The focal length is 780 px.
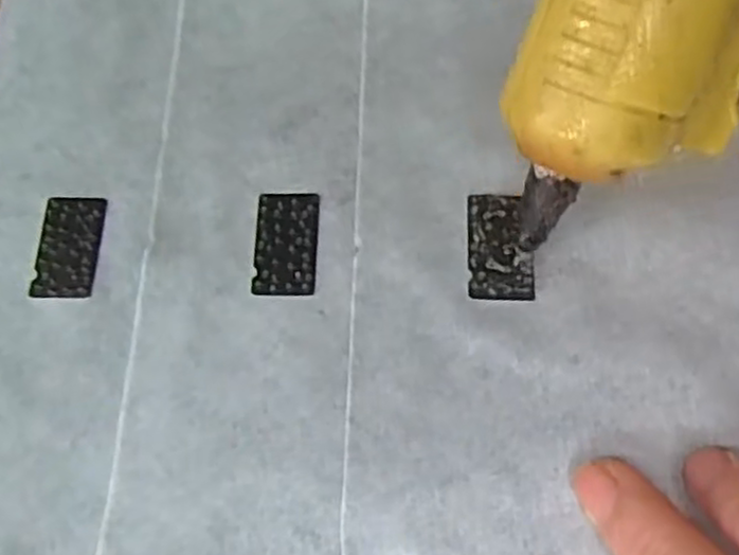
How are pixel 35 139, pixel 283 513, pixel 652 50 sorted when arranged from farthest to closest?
pixel 35 139, pixel 283 513, pixel 652 50

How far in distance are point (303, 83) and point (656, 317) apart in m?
0.114

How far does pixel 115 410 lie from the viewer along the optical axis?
187mm

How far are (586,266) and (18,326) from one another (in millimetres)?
143

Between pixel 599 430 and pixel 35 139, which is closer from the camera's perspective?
pixel 599 430

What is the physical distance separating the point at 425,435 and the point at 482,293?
0.123 feet

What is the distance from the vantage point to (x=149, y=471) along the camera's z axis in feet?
0.588

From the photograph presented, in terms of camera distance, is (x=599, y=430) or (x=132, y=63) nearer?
(x=599, y=430)

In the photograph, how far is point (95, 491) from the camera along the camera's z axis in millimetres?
179

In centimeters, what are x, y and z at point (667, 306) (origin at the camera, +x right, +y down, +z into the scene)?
(7.1, 0.7, 18.6)

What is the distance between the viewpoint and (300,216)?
203 millimetres

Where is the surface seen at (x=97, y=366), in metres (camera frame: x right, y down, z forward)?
(-0.067, 0.022, 0.192)

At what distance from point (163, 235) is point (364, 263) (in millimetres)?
54

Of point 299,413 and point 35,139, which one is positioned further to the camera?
point 35,139

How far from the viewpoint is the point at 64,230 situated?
205 mm

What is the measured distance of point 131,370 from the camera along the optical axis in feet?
0.623

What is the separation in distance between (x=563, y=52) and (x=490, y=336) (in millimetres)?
67

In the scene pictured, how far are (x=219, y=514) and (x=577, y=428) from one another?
0.273 feet

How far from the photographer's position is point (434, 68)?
0.219 m

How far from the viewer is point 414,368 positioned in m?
0.186

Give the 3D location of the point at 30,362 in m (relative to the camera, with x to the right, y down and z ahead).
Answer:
(-0.084, 0.021, 0.192)

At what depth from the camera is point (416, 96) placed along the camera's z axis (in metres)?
0.215

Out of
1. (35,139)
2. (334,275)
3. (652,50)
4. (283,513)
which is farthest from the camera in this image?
(35,139)
